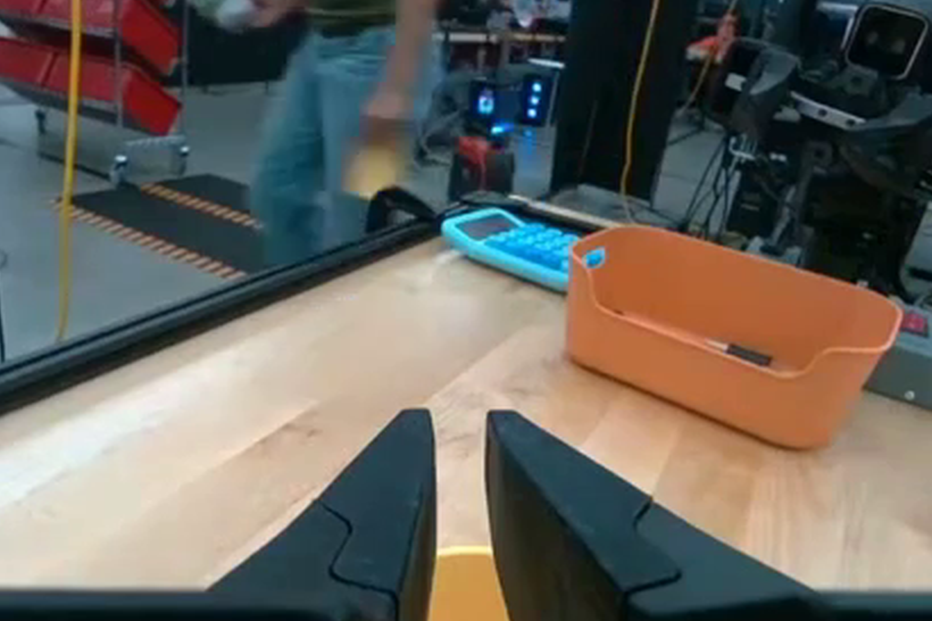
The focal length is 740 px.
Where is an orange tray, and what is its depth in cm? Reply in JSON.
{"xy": [676, 299], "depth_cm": 56.8}
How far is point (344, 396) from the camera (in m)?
0.45
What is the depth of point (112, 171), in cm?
366.4
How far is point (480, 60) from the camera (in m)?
5.25
